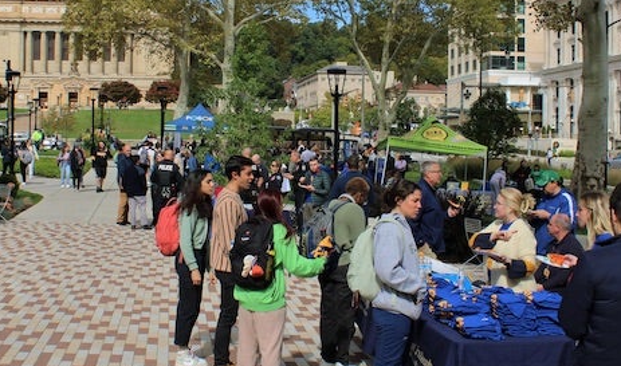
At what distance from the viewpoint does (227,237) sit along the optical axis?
21.5 feet

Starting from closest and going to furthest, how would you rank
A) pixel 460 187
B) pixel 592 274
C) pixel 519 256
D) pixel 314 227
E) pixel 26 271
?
pixel 592 274 → pixel 519 256 → pixel 314 227 → pixel 26 271 → pixel 460 187

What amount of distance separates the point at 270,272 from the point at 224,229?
34.0 inches

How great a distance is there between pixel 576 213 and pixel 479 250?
3259mm

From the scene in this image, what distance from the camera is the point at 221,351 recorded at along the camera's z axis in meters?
6.81

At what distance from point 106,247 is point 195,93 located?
53.0 metres

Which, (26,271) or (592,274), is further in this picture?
(26,271)

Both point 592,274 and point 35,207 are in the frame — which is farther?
point 35,207

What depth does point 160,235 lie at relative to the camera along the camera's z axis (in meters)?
7.15

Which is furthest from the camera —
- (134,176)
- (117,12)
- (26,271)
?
(117,12)

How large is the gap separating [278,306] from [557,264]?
2.23 meters

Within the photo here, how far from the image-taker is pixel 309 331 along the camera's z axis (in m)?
8.90

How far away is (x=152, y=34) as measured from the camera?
1676 inches

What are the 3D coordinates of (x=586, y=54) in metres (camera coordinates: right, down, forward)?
(5.40, -2.54, 15.49)

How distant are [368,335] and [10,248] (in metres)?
9.84

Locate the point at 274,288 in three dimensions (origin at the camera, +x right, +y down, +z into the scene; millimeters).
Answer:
(-281, 807, 5903)

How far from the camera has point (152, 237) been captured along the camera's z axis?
16558mm

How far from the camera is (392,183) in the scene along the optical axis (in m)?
5.78

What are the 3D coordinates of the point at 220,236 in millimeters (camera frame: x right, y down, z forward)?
(-773, 459, 6575)

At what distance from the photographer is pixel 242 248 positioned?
587 cm

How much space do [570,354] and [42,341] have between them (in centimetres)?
521

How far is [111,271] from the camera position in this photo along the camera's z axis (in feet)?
40.0

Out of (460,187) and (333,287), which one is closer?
(333,287)
